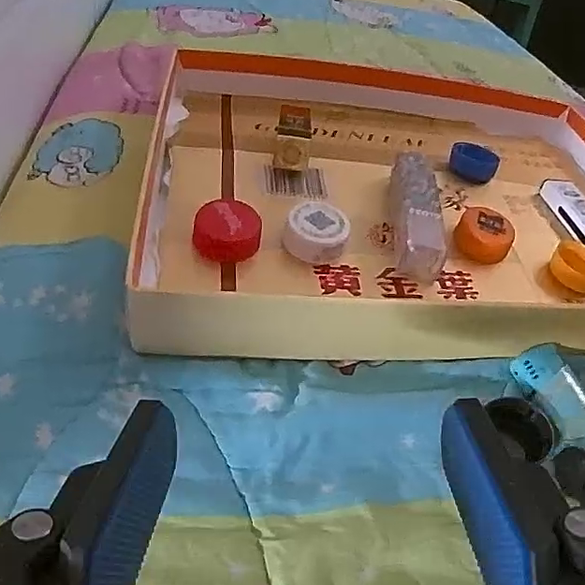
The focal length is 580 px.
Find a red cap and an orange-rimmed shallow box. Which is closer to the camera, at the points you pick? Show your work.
Red cap: pixel (227, 226), depth ≈ 24.2 cm
Orange-rimmed shallow box: pixel (270, 307), depth ≈ 18.9 cm
Depths: 18.9 < 24.2
Answer: orange-rimmed shallow box
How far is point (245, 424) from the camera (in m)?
0.185
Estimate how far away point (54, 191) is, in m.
0.263
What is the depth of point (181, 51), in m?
0.348
